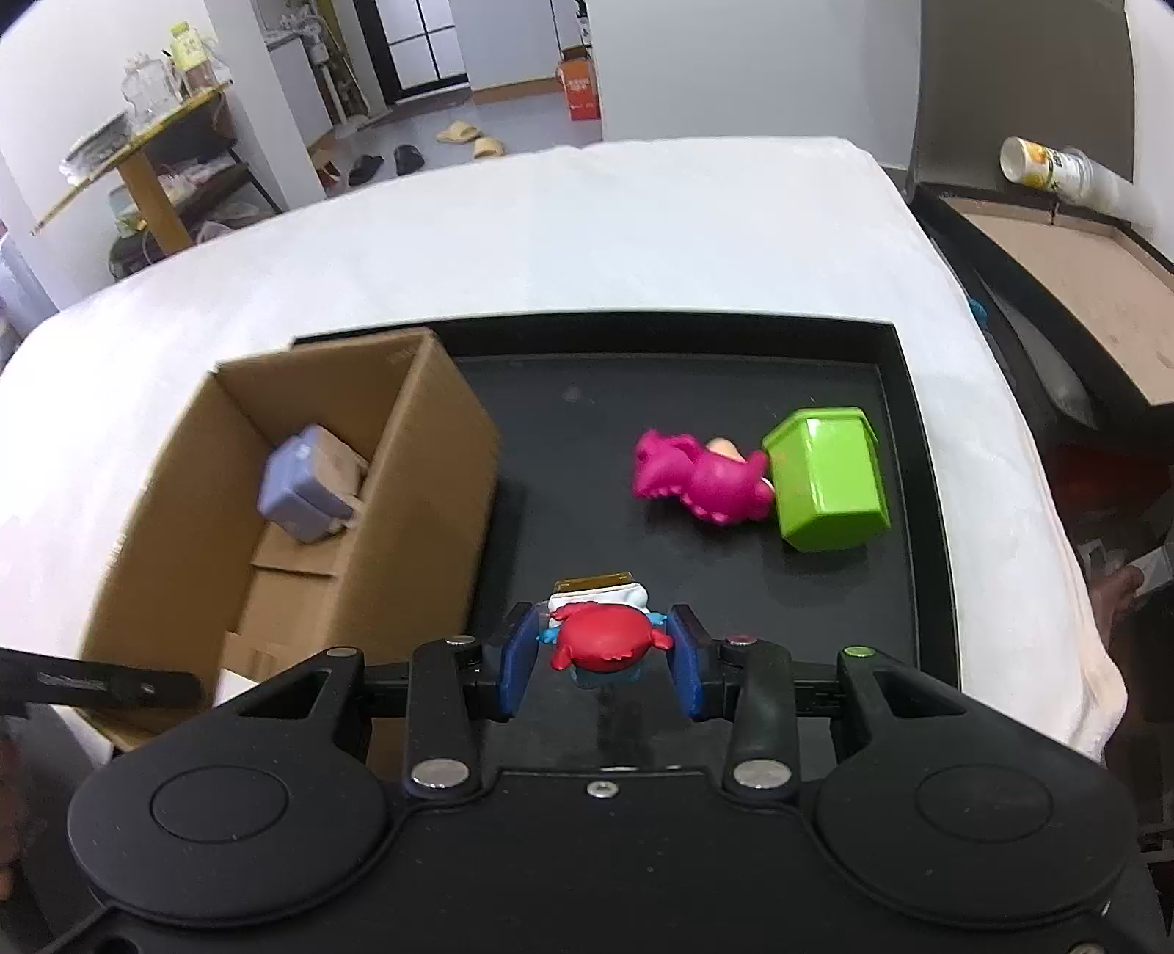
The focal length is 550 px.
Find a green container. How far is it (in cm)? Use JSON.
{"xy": [825, 472], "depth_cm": 20.3}
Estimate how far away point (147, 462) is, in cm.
34.8
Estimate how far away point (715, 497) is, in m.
0.226
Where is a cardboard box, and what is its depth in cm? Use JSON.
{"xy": [577, 74], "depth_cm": 154.8}
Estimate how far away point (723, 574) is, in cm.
23.2
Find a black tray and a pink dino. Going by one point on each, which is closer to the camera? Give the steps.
Black tray: at (572, 389), depth ≈ 30.2 cm
Pink dino: at (723, 488), depth ≈ 22.4 cm
Comparison: 22.4 < 30.2
Answer: pink dino
